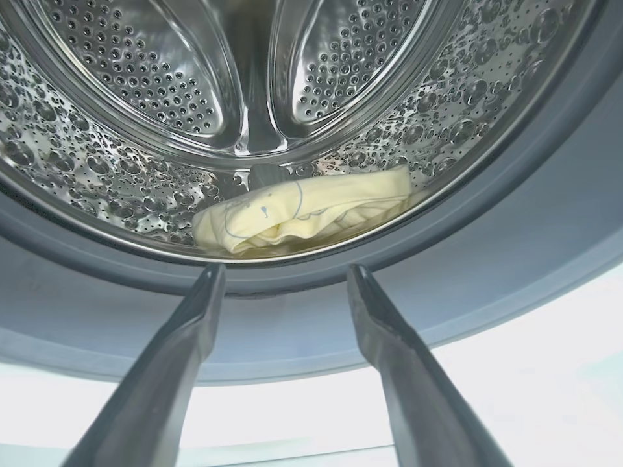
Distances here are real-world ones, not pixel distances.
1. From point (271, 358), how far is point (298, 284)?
5.1 cm
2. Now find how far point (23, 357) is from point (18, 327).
1.5 cm
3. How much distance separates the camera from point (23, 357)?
13.9 cm
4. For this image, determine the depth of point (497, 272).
14.8 cm
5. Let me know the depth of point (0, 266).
15.4 cm
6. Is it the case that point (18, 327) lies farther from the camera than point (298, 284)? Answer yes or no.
no
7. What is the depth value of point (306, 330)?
19.4 cm
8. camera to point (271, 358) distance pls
18.8 cm
